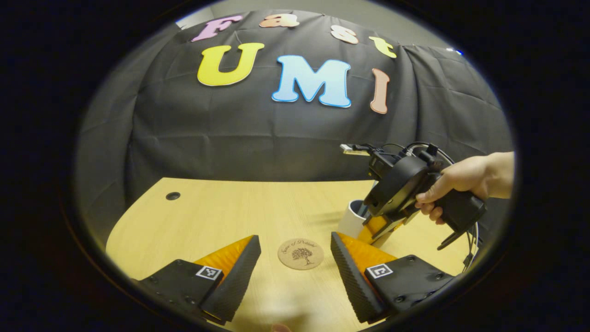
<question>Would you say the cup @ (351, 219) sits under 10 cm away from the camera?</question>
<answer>no</answer>
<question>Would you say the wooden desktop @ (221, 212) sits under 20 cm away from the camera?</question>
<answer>no</answer>
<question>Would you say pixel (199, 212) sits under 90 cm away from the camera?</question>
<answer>yes</answer>
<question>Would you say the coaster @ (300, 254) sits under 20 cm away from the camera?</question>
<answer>no</answer>
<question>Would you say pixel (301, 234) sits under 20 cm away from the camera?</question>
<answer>no</answer>
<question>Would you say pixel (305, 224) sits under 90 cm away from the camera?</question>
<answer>yes</answer>
